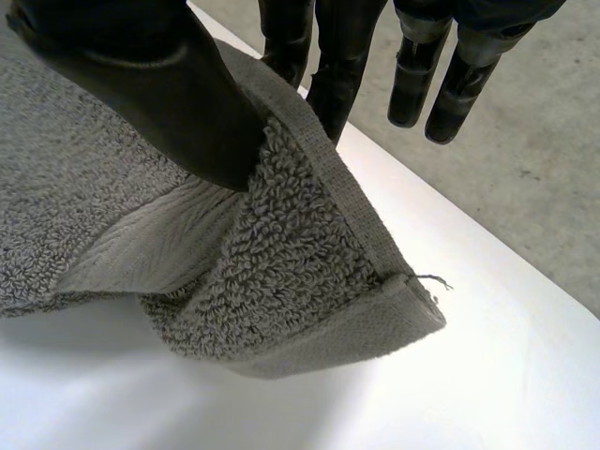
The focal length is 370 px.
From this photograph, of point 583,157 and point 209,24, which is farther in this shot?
point 209,24

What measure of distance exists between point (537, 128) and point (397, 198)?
235mm

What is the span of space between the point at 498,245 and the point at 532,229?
0.058m

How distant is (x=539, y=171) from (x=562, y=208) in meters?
0.066

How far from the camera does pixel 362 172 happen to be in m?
0.574

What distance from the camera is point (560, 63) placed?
521 mm

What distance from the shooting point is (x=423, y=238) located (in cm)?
50.8

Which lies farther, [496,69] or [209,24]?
[209,24]

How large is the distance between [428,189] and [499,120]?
0.151 meters

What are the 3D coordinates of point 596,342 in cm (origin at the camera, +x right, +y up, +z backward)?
(41.6, -16.7, -50.7)

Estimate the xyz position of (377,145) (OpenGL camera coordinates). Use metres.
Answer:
(0.149, 0.141, -0.683)

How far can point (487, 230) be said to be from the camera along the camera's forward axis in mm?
619

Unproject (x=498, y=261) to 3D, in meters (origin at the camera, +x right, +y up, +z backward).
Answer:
(0.305, -0.059, -0.556)

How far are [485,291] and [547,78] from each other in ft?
1.068

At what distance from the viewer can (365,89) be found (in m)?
0.685

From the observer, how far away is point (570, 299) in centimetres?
56.7

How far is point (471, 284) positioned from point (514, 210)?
19.5 cm

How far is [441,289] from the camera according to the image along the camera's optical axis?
44.8 centimetres

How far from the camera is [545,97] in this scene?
1.768 ft

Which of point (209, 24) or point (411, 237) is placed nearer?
point (411, 237)

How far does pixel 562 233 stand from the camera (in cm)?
56.4
